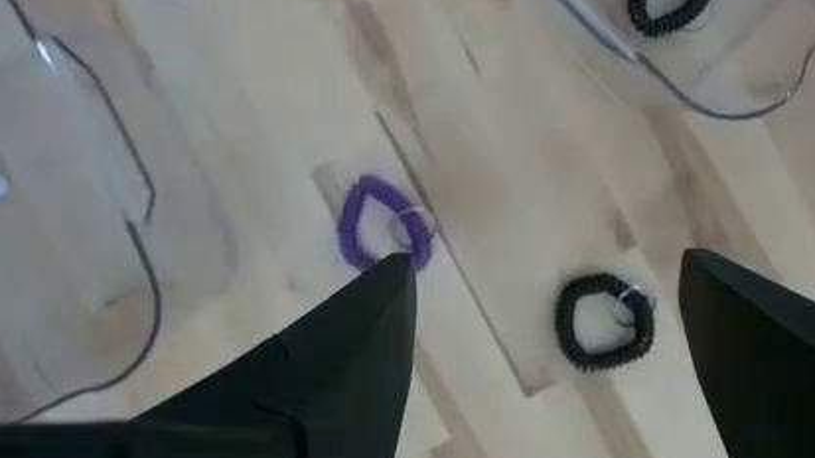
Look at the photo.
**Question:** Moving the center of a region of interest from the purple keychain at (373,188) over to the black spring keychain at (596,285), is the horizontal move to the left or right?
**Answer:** Right.

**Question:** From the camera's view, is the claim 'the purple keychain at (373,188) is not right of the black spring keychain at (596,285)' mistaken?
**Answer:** No.

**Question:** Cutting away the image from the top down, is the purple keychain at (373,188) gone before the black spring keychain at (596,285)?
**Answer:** Yes.

